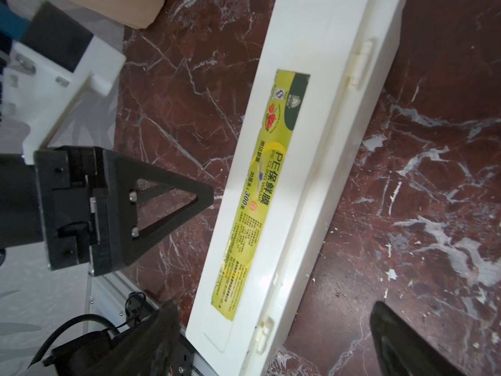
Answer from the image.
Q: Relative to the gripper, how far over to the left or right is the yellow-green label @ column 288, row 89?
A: That's 0.4 inches to the right.
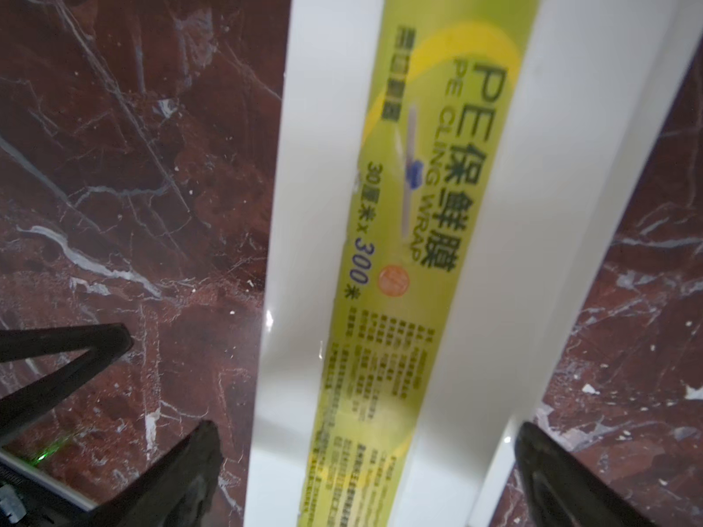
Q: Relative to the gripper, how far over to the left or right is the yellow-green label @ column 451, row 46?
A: That's 0.7 inches to the right.
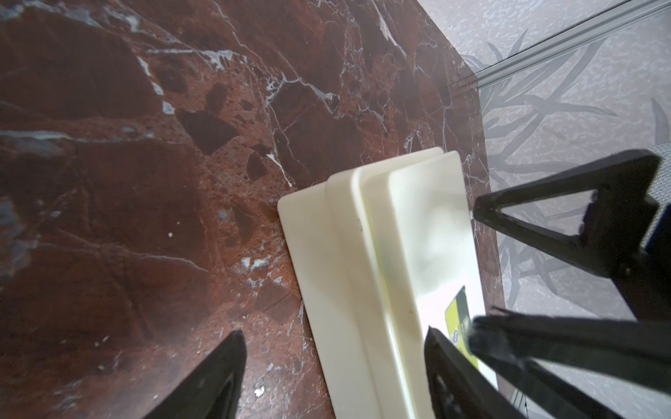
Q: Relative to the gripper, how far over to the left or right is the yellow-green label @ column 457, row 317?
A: That's 2.6 inches to the right.
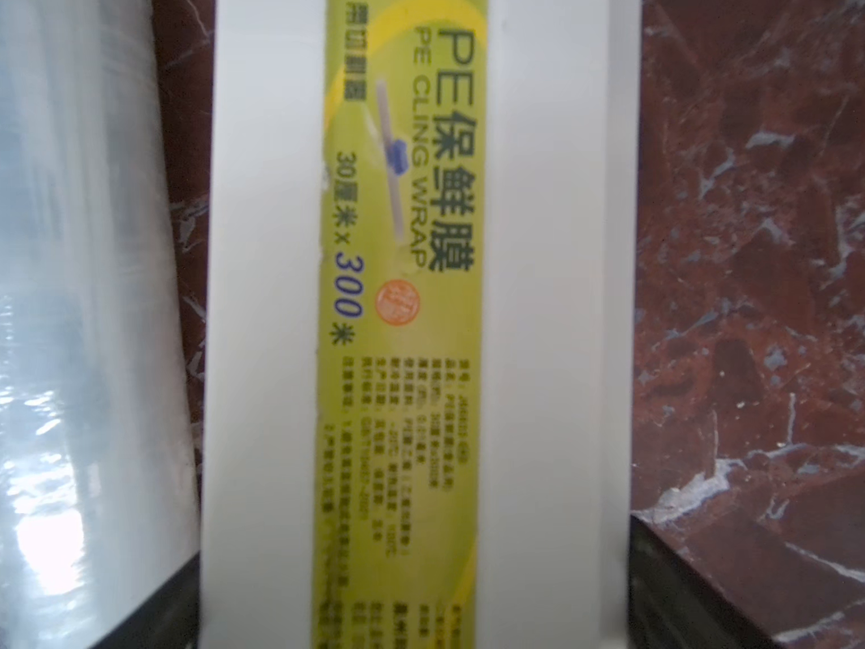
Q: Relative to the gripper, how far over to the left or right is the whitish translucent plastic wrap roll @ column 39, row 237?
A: That's 4.1 inches to the left.
